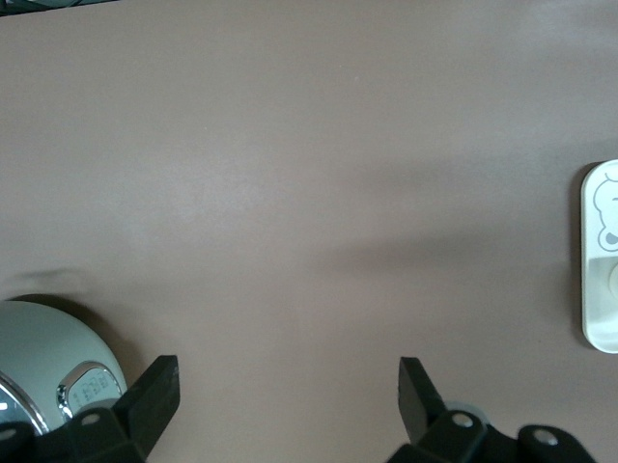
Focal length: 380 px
1. How far ahead along the tool axis is the metal pot located at x=43, y=371 from the TCP, in cm?
18.0 cm
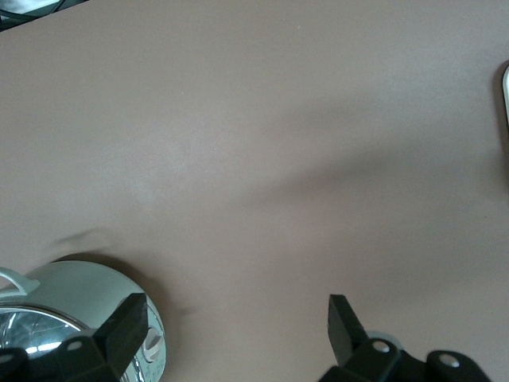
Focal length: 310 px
2. How far ahead along the tool axis is the metal lid located at x=72, y=318 from the TCP, in cm?
16.1 cm
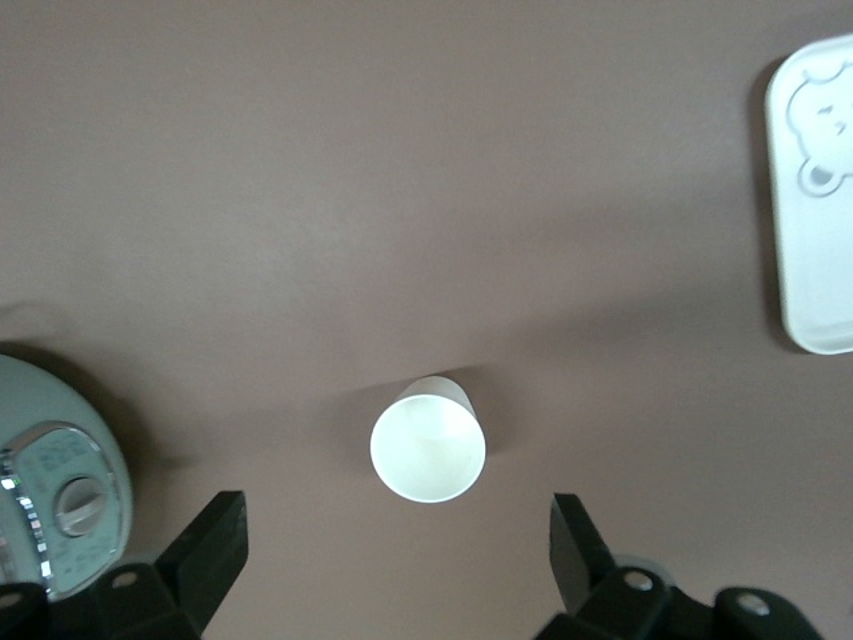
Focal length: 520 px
3. How far ahead along the tool axis is the rice cooker located at x=60, y=499 from the TCP, in cm?
18.3 cm
